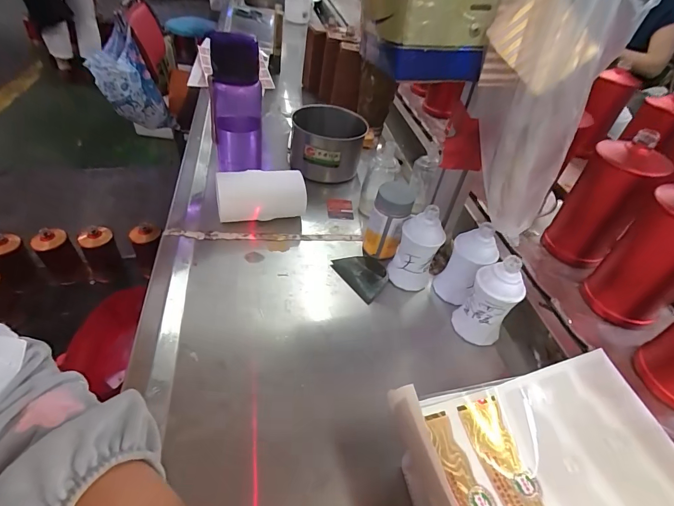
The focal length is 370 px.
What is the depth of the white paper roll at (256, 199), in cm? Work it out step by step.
Edges: (216, 197), (306, 193)
Physical size ≈ 13.9 cm
Apparent size = √((306 − 216)² + (197 − 193)²) = 90 px
Distance from the camera = focal length × physical size ÷ apparent size = 370 × 13.9 ÷ 90 = 57.1 cm
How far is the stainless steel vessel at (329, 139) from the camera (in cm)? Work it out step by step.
Edges: (328, 104), (328, 183)
Physical size ≈ 14.9 cm
Apparent size = 183 − 104 = 79 px
Distance from the camera = focal length × physical size ÷ apparent size = 370 × 14.9 ÷ 79 = 69.8 cm
